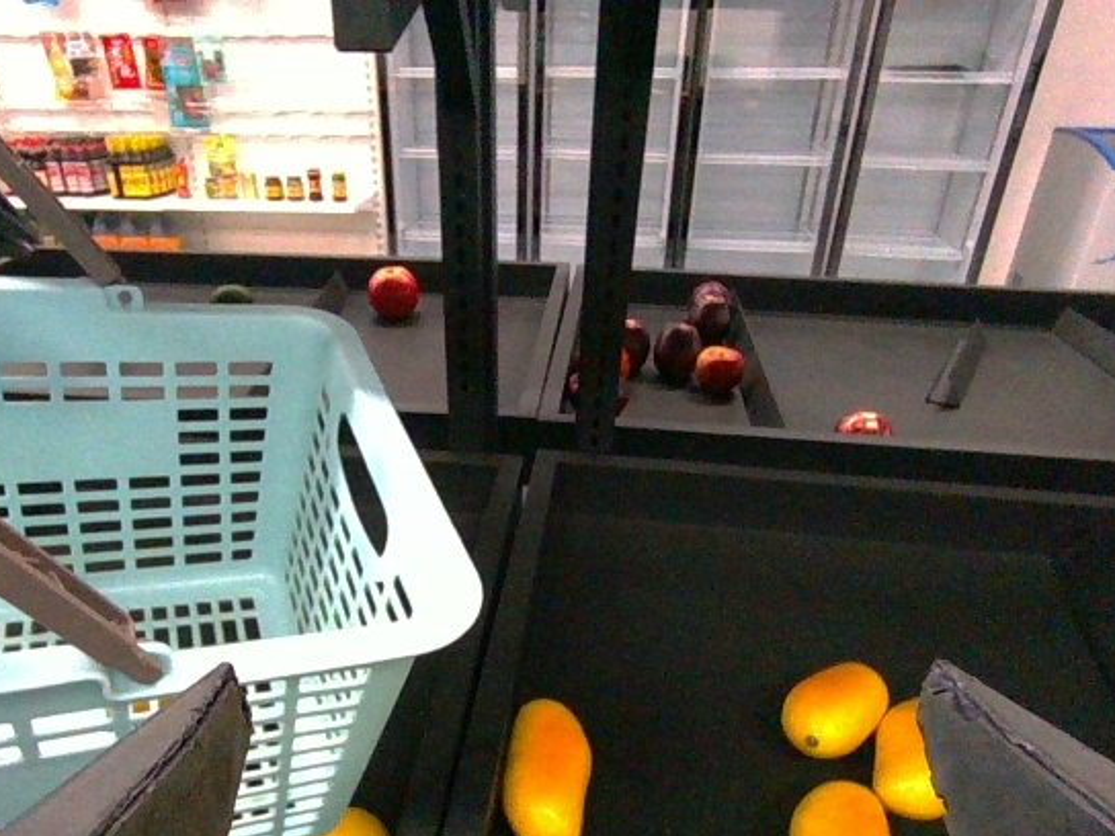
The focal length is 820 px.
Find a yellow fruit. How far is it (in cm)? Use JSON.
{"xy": [833, 712], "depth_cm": 61.3}
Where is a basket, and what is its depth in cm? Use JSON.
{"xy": [154, 441], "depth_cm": 47.2}
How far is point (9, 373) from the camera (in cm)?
45.2
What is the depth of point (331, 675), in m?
0.282
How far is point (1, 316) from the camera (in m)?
0.415
